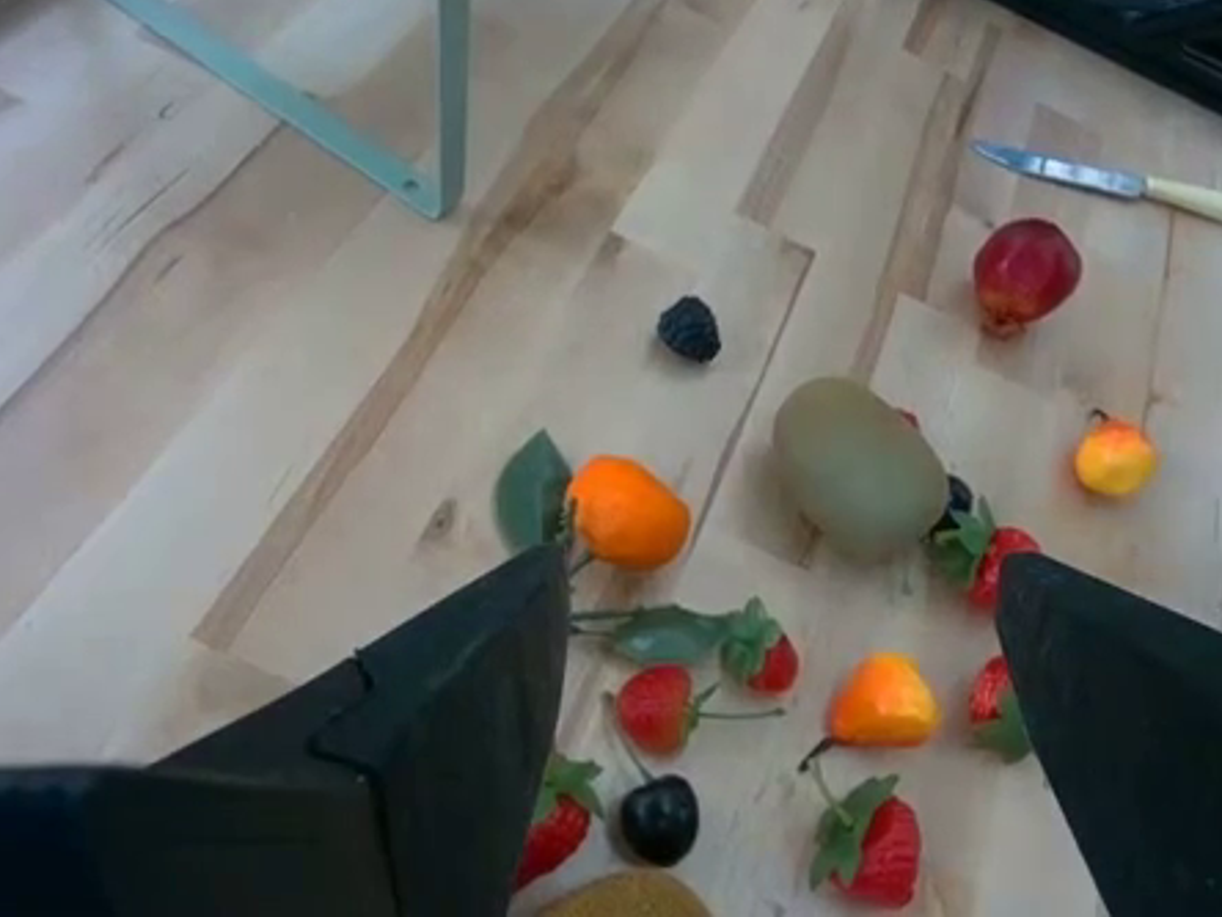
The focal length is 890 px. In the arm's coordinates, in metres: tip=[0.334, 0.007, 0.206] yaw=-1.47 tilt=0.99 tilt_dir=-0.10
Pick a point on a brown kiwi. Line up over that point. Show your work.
Brown kiwi: at (860, 464)
Where the gripper would land: (562, 848)
Error right in the picture: about 0.089 m
Error up in the picture: about 0.124 m
Picture right, in the arm's axes = (cos(yaw), sin(yaw)) = (cos(-1.47), sin(-1.47)) = (0.101, -0.995)
Picture up, in the arm's axes = (-sin(yaw), cos(yaw)) = (0.995, 0.101)
Move = error right * picture right + error up * picture up = 0.089 * (0.101, -0.995) + 0.124 * (0.995, 0.101) = (0.132, -0.076) m
Goal = tip + move = (0.334, 0.007) + (0.132, -0.076) = (0.466, -0.069) m
Distance to move = sqrt(0.132^2 + (-0.076)^2) = 0.152 m
Lined up to begin with (within 0.02 m)? 0.152 >= 0.02, so no
